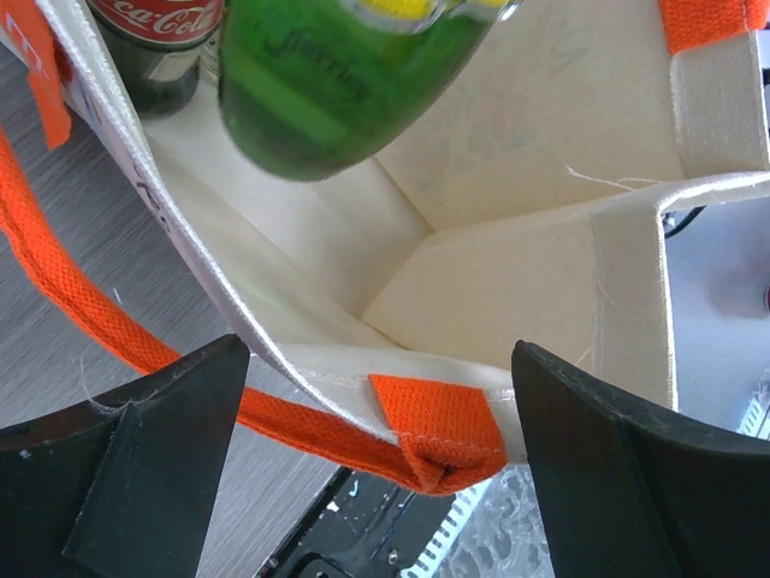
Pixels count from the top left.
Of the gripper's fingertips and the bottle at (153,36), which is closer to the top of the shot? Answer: The bottle at (153,36).
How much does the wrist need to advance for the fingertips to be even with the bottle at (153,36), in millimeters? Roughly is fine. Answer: 121 millimetres.
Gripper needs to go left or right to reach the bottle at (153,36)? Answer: Left.
